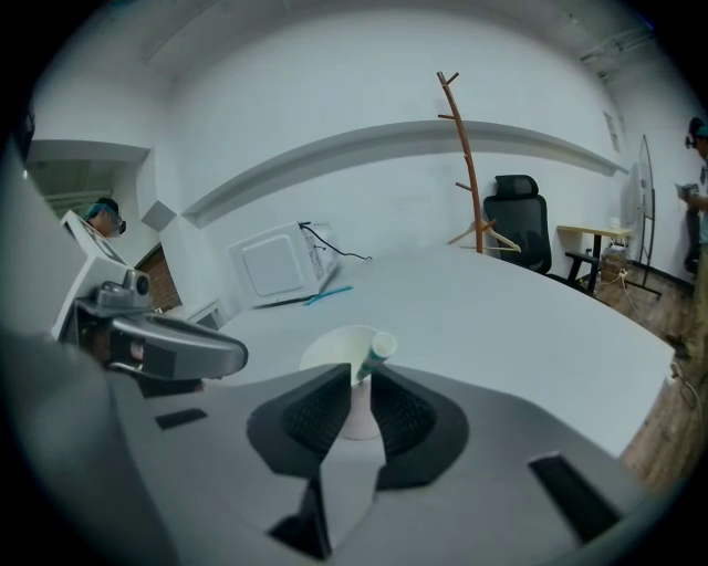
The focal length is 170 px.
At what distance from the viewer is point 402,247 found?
1.025 metres

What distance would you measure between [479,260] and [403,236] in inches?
20.73

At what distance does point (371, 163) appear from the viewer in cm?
87.8

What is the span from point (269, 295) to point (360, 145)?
978 mm

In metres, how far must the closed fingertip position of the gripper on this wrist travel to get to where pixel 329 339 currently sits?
0.068

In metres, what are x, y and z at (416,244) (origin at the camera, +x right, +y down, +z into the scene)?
(0.382, -0.231, 1.016)

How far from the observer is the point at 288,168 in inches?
35.36

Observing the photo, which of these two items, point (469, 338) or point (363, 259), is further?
point (363, 259)

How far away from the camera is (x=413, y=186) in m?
0.908

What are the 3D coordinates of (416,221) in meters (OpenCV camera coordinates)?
(0.373, -0.370, 0.973)

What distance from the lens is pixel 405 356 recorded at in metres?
0.237

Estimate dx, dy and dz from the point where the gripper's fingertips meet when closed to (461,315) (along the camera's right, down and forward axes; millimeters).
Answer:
(212, 15, 185)

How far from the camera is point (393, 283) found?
1.738 feet

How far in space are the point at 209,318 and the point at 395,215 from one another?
1.620m

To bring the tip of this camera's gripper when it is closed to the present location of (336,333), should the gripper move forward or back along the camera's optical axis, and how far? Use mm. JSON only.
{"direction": "forward", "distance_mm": 68}

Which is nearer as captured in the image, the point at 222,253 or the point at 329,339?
the point at 329,339

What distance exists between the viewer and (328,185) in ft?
3.046

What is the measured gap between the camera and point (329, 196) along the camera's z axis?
949 mm

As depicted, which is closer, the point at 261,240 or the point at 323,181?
the point at 261,240

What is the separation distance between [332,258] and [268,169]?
777mm

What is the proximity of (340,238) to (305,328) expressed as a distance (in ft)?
2.465

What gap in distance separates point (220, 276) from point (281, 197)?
829mm

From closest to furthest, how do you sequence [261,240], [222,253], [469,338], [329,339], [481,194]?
[329,339], [469,338], [261,240], [481,194], [222,253]

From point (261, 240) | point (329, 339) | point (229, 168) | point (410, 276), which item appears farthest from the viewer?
point (229, 168)

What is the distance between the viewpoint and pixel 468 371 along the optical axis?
0.178 metres

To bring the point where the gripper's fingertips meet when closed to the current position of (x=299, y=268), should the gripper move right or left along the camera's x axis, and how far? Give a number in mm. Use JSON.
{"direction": "left", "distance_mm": 170}

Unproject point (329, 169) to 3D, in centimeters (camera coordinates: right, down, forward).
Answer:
(-16.6, -67.7, 89.8)
